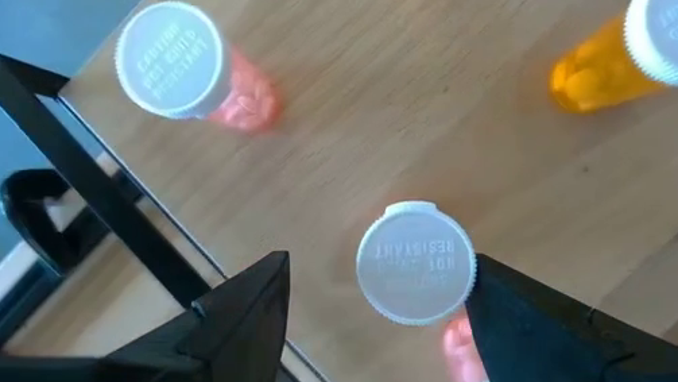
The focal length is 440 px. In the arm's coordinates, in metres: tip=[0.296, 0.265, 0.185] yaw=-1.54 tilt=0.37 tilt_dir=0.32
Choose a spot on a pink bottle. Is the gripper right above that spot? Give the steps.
Pink bottle: at (188, 77)
Going straight down, the gripper lands at: (385, 274)
Error right in the image: about -0.045 m
Error up in the image: about 0.046 m
Image right, in the arm's axes = (cos(yaw), sin(yaw)) = (cos(-1.54), sin(-1.54)) = (0.031, -1.000)
Image up, in the arm's axes = (-sin(yaw), cos(yaw)) = (1.000, 0.031)
Move = error right * image right + error up * image up = -0.045 * (0.031, -1.000) + 0.046 * (1.000, 0.031) = (0.045, 0.046) m
Target = tip + move = (0.296, 0.265) + (0.045, 0.046) = (0.341, 0.311) m
Length of the move = sqrt(0.045^2 + 0.046^2) = 0.064 m
Lined up (within 0.02 m)? 0.064 >= 0.02, so no
